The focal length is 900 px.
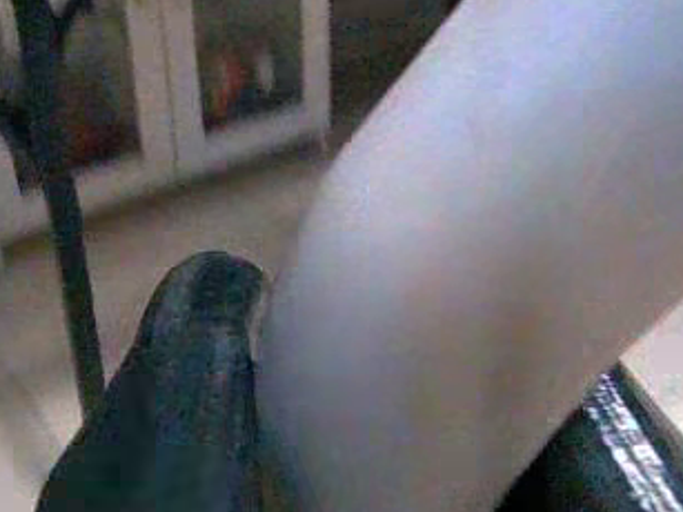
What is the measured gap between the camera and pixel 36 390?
1036mm

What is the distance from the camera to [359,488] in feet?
0.21

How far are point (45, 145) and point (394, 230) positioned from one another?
2.529 feet

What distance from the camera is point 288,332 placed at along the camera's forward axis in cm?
6.6

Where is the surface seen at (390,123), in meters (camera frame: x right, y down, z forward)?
(0.003, -0.009, 0.064)

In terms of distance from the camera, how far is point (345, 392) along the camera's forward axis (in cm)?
6.3

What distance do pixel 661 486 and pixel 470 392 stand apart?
14mm

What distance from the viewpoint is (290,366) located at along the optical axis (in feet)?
0.22

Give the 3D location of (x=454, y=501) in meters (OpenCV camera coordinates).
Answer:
(0.008, 0.017, 0.065)

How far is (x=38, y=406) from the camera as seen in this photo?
40.01 inches

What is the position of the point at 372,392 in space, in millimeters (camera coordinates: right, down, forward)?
(2, 9, 62)

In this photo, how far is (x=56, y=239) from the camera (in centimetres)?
82.7

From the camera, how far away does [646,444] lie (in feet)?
0.21

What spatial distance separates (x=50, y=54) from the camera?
0.75 metres
